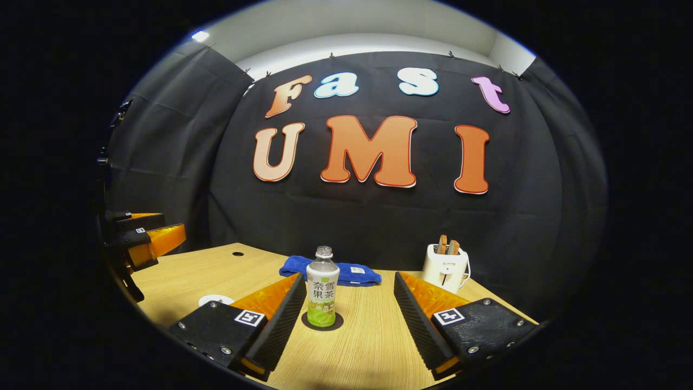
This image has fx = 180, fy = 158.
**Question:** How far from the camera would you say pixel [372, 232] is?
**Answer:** 56.8 centimetres.

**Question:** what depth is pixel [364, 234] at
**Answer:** 57.6 centimetres.

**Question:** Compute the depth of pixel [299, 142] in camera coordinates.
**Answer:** The camera is 64.9 centimetres from pixel [299, 142].

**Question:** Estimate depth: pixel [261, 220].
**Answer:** 68.4 centimetres, roughly.

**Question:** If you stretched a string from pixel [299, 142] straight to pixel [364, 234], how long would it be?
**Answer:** Around 47.5 centimetres.

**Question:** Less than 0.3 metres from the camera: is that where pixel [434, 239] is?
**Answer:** no

